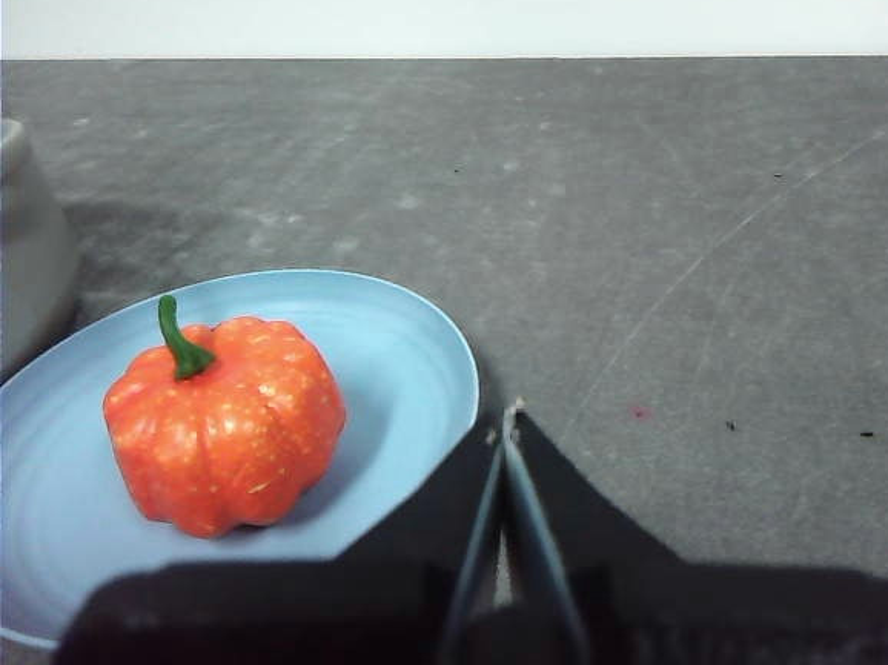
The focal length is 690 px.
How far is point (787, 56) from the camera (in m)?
0.697
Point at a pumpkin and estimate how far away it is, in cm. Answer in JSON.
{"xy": [225, 423], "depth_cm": 22.7}
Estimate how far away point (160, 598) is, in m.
0.053
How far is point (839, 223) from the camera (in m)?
0.417
